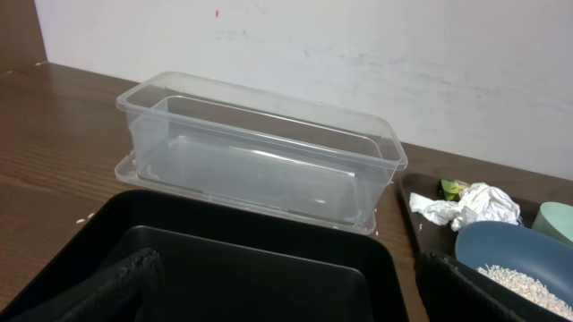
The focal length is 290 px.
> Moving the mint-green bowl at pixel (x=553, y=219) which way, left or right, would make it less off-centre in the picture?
left
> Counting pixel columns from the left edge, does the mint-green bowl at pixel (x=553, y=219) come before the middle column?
no
